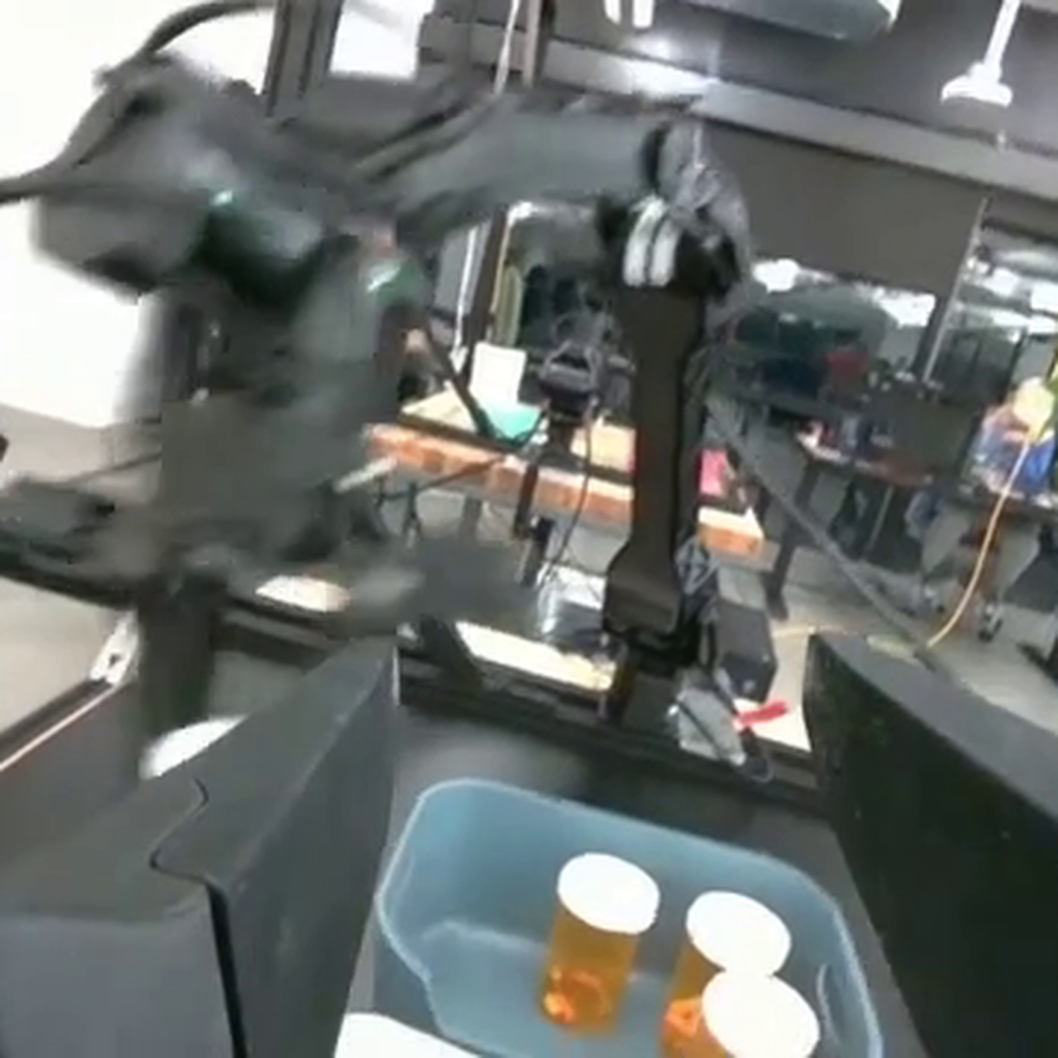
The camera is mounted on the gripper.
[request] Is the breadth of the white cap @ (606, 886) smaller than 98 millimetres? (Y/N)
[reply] Y.
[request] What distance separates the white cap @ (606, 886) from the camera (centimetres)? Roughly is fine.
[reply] Around 44 centimetres.
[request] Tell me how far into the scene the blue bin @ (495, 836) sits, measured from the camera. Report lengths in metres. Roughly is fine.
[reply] Around 0.48 metres.
